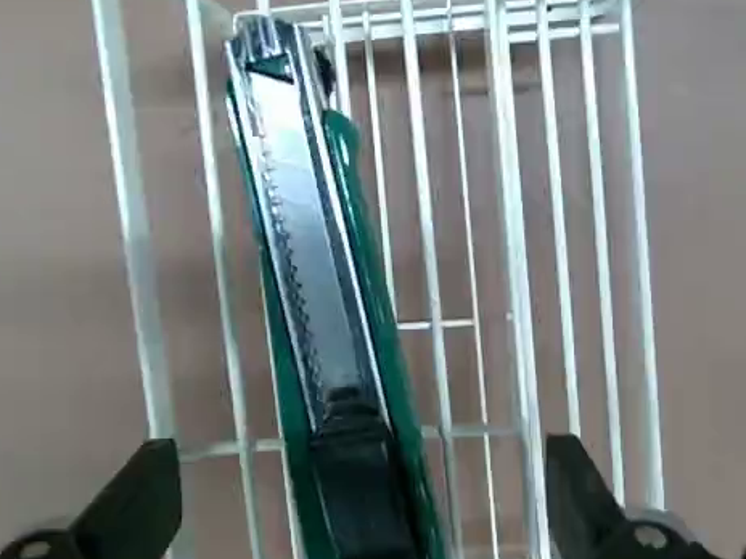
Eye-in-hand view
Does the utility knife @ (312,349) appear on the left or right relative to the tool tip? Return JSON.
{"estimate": "left"}
